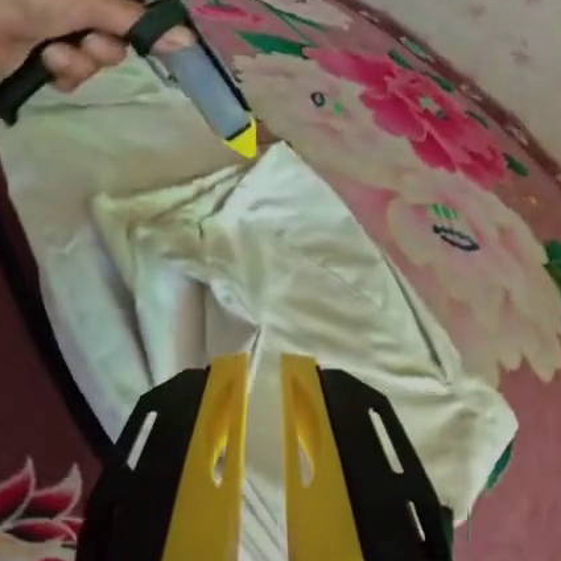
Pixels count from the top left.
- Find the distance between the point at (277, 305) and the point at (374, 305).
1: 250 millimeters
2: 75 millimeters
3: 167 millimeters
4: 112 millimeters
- 4: 112 millimeters
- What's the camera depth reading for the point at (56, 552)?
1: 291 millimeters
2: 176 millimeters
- 2: 176 millimeters
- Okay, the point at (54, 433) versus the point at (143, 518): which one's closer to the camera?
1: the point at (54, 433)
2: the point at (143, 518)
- 2: the point at (143, 518)
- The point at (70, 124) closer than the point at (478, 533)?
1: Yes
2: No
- 2: No
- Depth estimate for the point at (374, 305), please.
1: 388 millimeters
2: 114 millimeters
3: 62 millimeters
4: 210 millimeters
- 1: 388 millimeters
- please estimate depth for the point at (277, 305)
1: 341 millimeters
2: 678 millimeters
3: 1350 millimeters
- 1: 341 millimeters
